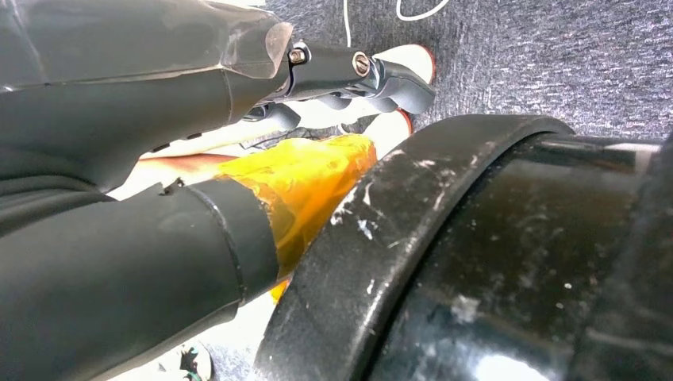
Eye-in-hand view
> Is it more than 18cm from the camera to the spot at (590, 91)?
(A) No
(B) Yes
(B) Yes
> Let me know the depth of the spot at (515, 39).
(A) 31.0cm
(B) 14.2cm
(A) 31.0cm
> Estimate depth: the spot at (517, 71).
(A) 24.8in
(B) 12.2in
(B) 12.2in
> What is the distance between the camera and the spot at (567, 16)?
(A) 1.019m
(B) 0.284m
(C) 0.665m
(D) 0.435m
(B) 0.284m
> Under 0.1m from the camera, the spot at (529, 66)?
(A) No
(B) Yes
(A) No
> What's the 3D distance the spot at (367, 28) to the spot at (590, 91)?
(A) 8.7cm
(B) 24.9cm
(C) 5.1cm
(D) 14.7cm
(B) 24.9cm
